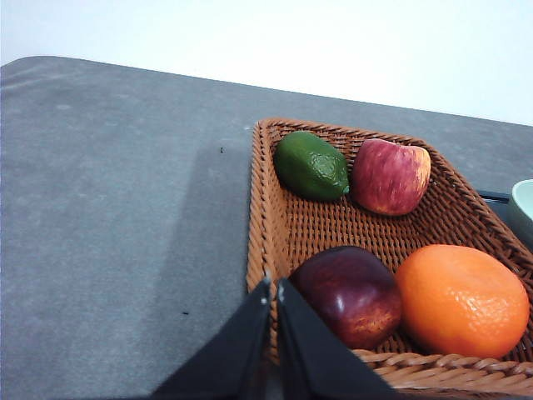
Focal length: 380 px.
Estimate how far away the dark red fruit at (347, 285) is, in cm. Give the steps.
True span ≈ 5.8 cm
Edges: (319, 252), (389, 334)
Span in pixels = √((389 - 319)² + (334 - 252)²) = 108 px
Distance = focal length × true span / span in pixels = 380 × 5.8 / 108 = 20.4 cm
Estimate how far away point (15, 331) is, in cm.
22.3
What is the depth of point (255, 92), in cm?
67.8
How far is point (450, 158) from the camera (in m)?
0.561
